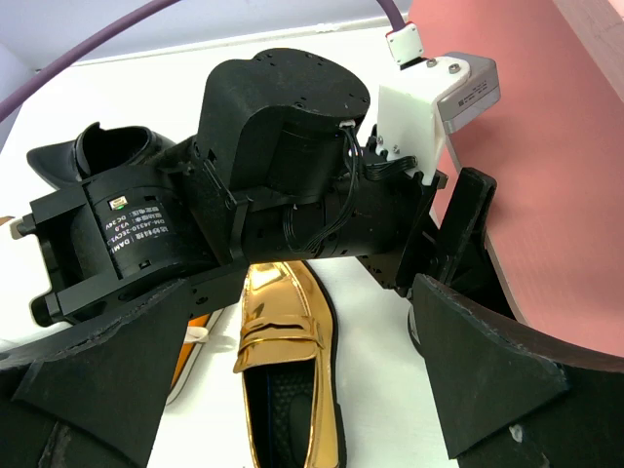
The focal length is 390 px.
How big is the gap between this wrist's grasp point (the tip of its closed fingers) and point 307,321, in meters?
0.250

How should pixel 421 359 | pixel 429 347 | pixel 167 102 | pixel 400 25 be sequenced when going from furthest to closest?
1. pixel 167 102
2. pixel 421 359
3. pixel 400 25
4. pixel 429 347

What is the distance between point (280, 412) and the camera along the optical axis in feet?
1.263

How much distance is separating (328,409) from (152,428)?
0.264 m

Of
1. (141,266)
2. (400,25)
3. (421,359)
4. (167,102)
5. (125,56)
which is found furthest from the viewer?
(125,56)

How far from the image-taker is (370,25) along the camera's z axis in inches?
23.82

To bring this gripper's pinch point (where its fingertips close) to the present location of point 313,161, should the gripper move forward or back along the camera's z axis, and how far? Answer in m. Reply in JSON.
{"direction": "forward", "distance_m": 0.030}

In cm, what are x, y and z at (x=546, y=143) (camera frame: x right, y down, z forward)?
(16.0, -6.4, 26.3)

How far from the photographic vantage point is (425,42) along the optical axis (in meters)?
0.319

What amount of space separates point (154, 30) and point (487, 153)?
0.655m

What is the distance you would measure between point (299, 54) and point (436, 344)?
0.141 m

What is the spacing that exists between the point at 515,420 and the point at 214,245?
147mm

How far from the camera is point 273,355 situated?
1.165 ft

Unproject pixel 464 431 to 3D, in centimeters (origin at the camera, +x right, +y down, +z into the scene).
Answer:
(3.9, 5.1, 10.0)

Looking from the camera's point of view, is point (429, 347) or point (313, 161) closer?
point (429, 347)

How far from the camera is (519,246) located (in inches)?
9.56

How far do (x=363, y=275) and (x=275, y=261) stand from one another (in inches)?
9.90

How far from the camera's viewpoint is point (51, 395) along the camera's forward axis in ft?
0.233

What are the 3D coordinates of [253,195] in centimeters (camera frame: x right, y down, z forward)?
(-2.8, -1.9, 18.0)

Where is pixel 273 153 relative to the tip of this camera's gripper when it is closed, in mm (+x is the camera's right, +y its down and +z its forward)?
(-13, -56, 21)

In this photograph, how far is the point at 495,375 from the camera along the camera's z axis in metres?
0.082

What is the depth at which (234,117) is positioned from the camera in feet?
0.518

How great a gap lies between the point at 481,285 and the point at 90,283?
263mm

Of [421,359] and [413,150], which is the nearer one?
[413,150]

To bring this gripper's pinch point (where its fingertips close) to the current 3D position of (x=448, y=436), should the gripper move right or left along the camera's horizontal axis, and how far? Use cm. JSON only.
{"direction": "right", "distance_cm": 4.5}

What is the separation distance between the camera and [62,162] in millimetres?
554

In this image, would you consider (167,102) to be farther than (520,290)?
Yes
